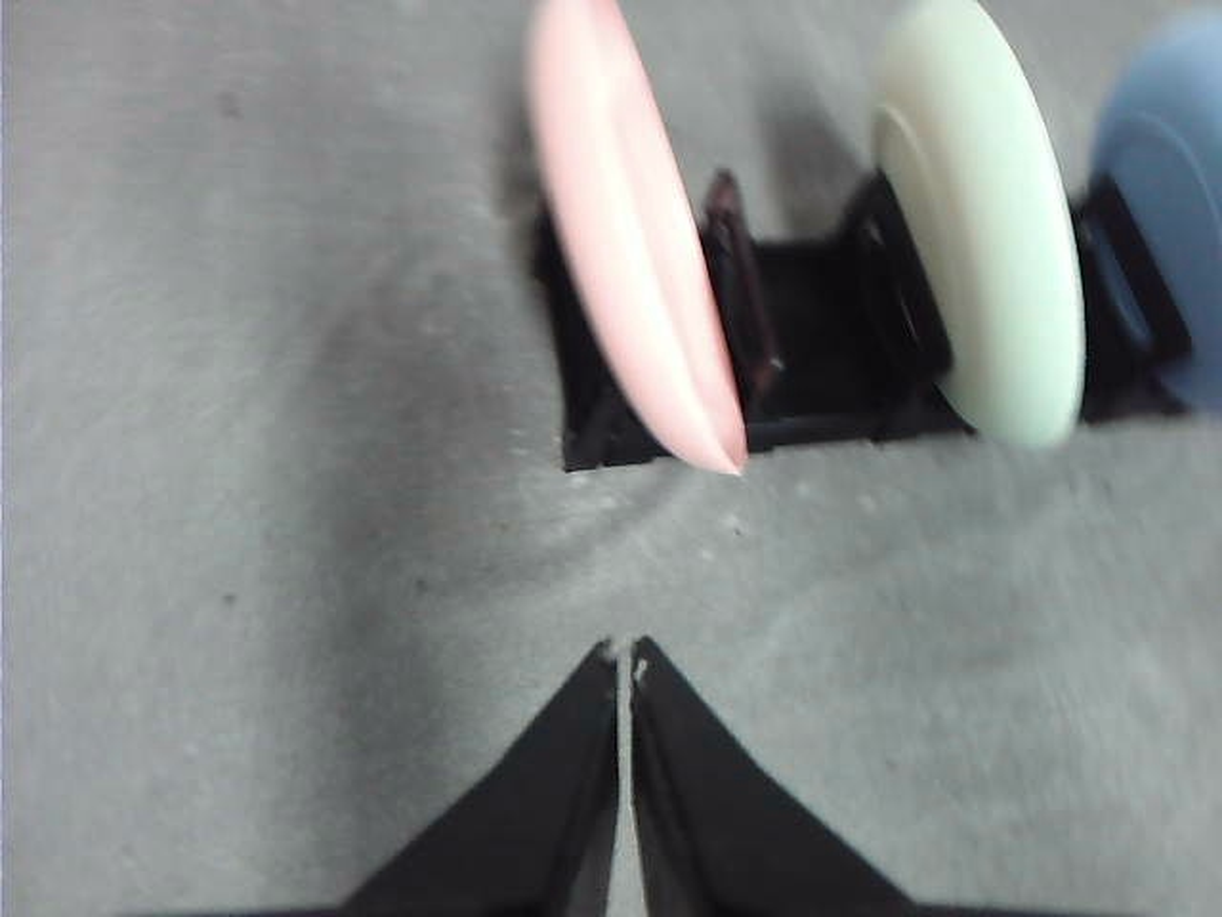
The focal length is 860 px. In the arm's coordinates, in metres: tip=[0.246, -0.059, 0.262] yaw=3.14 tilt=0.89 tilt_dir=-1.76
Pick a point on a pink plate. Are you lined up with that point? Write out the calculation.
Pink plate: at (631, 230)
Spot straight below the gripper: (496, 841)
Offset right in the image ≈ 0.017 m
Offset up in the image ≈ 0.152 m
Image right, in the arm's axes = (cos(yaw), sin(yaw)) = (cos(3.14), sin(3.14)) = (-1.000, 0.002)
Image up, in the arm's axes = (-sin(yaw), cos(yaw)) = (-0.002, -1.000)
Move = offset right * image right + offset up * image up = 0.017 * (-1.000, 0.002) + 0.152 * (-0.002, -1.000) = (-0.017, -0.152) m
Goal = tip + move = (0.246, -0.059) + (-0.017, -0.152) = (0.229, -0.211) m
Length of the move = sqrt((-0.017)^2 + (-0.152)^2) = 0.153 m
Lined up (within 0.02 m)? 0.153 >= 0.02, so no
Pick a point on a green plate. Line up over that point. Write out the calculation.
Green plate: at (984, 230)
Spot straight below the gripper: (496, 841)
Offset right in the image ≈ 0.145 m
Offset up in the image ≈ 0.182 m
Image right, in the arm's axes = (cos(yaw), sin(yaw)) = (cos(3.14), sin(3.14)) = (-1.000, 0.002)
Image up, in the arm's axes = (-sin(yaw), cos(yaw)) = (-0.002, -1.000)
Move = offset right * image right + offset up * image up = 0.145 * (-1.000, 0.002) + 0.182 * (-0.002, -1.000) = (-0.145, -0.182) m
Goal = tip + move = (0.246, -0.059) + (-0.145, -0.182) = (0.101, -0.241) m
Length of the move = sqrt((-0.145)^2 + (-0.182)^2) = 0.233 m
Lined up to begin with (within 0.02 m)? 0.233 >= 0.02, so no
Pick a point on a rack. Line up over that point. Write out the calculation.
Rack: at (841, 373)
Spot straight below the gripper: (496, 841)
Offset right in the image ≈ 0.160 m
Offset up in the image ≈ 0.219 m
Image right, in the arm's axes = (cos(yaw), sin(yaw)) = (cos(3.14), sin(3.14)) = (-1.000, 0.002)
Image up, in the arm's axes = (-sin(yaw), cos(yaw)) = (-0.002, -1.000)
Move = offset right * image right + offset up * image up = 0.160 * (-1.000, 0.002) + 0.219 * (-0.002, -1.000) = (-0.160, -0.219) m
Goal = tip + move = (0.246, -0.059) + (-0.160, -0.219) = (0.086, -0.278) m
Length of the move = sqrt((-0.160)^2 + (-0.219)^2) = 0.271 m
Lined up to begin with (within 0.02 m)? 0.271 >= 0.02, so no
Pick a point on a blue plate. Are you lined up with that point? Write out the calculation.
Blue plate: at (1165, 230)
Spot straight below the gripper: (496, 841)
Offset right in the image ≈ 0.291 m
Offset up in the image ≈ 0.259 m
Image right, in the arm's axes = (cos(yaw), sin(yaw)) = (cos(3.14), sin(3.14)) = (-1.000, 0.002)
Image up, in the arm's axes = (-sin(yaw), cos(yaw)) = (-0.002, -1.000)
Move = offset right * image right + offset up * image up = 0.291 * (-1.000, 0.002) + 0.259 * (-0.002, -1.000) = (-0.292, -0.258) m
Goal = tip + move = (0.246, -0.059) + (-0.292, -0.258) = (-0.046, -0.317) m
Length of the move = sqrt((-0.292)^2 + (-0.258)^2) = 0.390 m
Lined up (within 0.02 m)? 0.390 >= 0.02, so no
